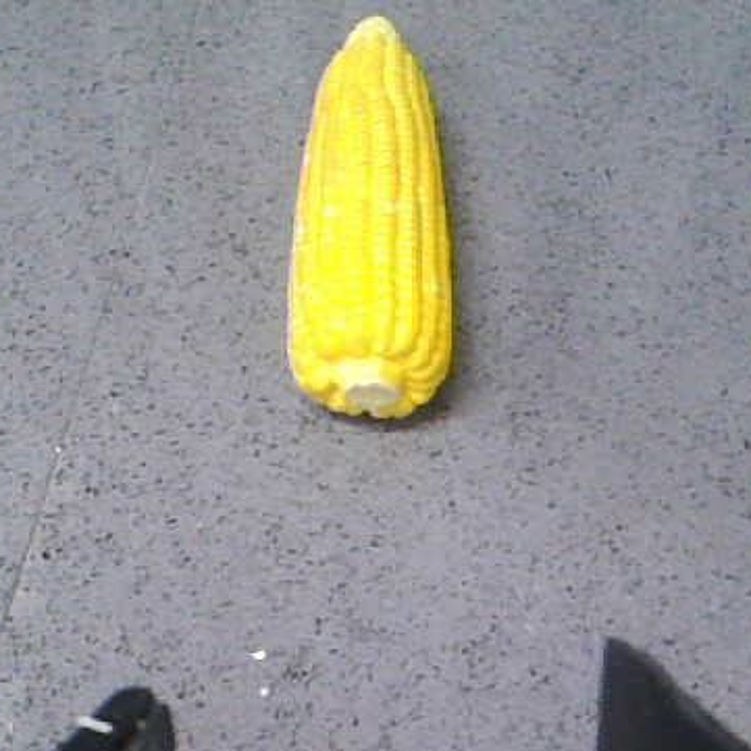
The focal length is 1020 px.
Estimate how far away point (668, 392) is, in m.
0.337
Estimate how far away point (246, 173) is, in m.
0.395
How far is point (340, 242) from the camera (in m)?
0.313
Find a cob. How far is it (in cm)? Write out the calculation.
Pixel: (371, 259)
Opposite edges: (296, 217), (446, 217)
Size in pixels = 446 − 296 = 150 px
True size ≈ 4.8 cm
Depth = focal length × true size ÷ size in pixels = 1020 × 4.8 ÷ 150 = 32.6 cm
